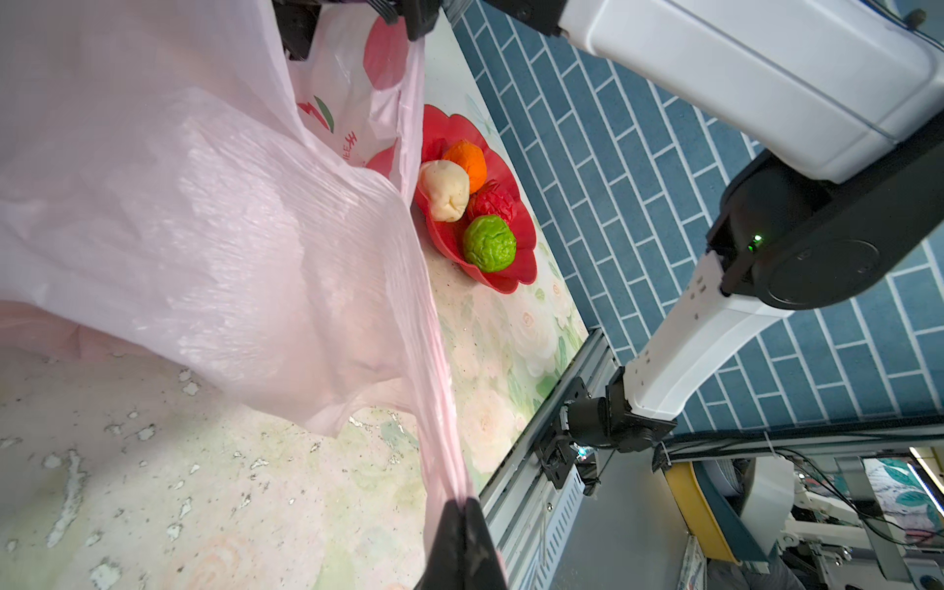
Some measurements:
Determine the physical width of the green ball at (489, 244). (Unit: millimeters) 71
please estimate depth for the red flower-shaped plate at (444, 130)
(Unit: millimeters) 457
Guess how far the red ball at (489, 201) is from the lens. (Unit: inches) 18.4
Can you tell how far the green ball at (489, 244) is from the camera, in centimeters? 42.6
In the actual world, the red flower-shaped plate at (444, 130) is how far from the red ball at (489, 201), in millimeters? 111
